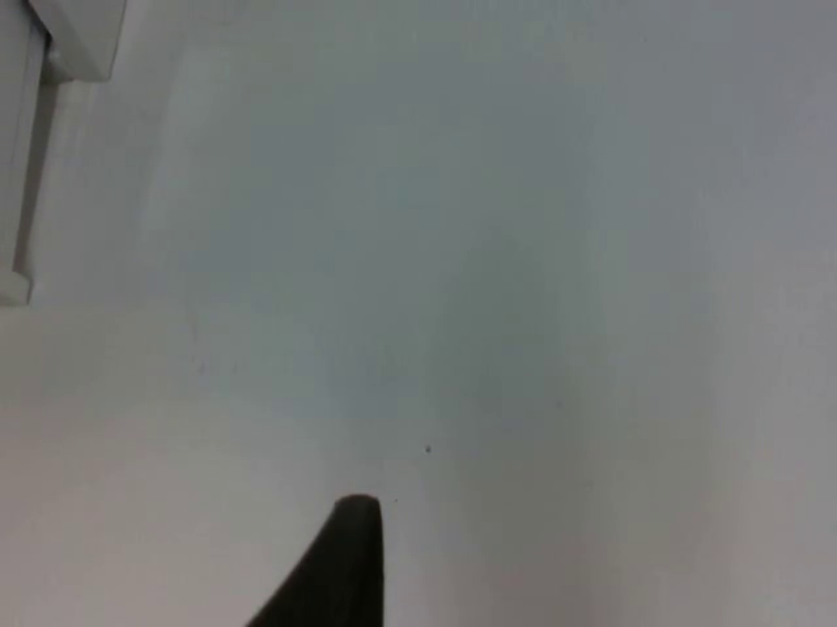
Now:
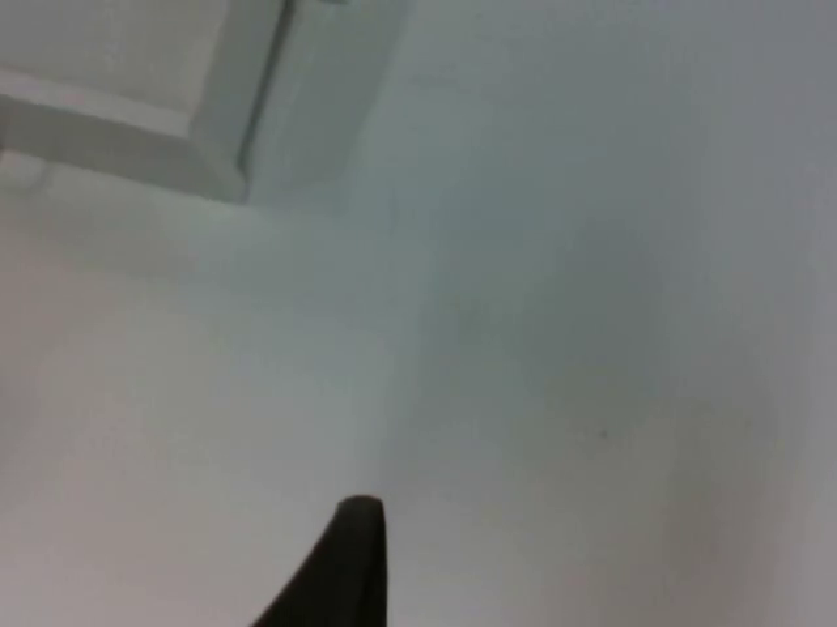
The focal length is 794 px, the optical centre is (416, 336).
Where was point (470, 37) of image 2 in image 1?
[235, 93]
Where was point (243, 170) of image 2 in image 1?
[27, 269]
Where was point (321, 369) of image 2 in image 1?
[144, 453]
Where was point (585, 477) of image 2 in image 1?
[427, 496]
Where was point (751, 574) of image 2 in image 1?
[597, 550]
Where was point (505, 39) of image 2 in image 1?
[270, 89]
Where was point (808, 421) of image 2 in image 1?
[620, 392]
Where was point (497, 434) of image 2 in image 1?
[335, 475]
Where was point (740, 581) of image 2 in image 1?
[589, 560]
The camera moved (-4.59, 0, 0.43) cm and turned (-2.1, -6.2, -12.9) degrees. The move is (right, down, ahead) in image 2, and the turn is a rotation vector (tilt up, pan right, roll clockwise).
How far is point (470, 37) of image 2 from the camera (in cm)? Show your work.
Match in image 1: (235, 93)
Lens distortion: small
Corrected for the turn = (235, 93) rotated by (2.1, 6.2, 12.9) degrees = (383, 40)
Shift in x = 383 - 470 = -87 px
Pixels from centre = 383 - 416 = -33 px
Depth = (focal length × move right - pixels from centre × move ahead) / shift = (794 × (-4.59) - (-33) × 0.43) / (-87) = (-3644.46 - (-14.19)) / (-87) = -3630.27 / (-87) = 41.7 cm
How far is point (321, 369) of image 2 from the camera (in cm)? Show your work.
Match in image 1: (144, 453)
Lens distortion: small
Corrected for the turn = (144, 453) rotated by (2.1, 6.2, 12.9) degrees = (222, 369)
Shift in x = 222 - 321 = -99 px
Pixels from centre = 222 - 416 = -194 px
Depth = (focal length × move right - pixels from centre × move ahead) / shift = (794 × (-4.59) - (-194) × 0.43) / (-99) = (-3644.46 - (-83.42)) / (-99) = -3561.04 / (-99) = 36.0 cm
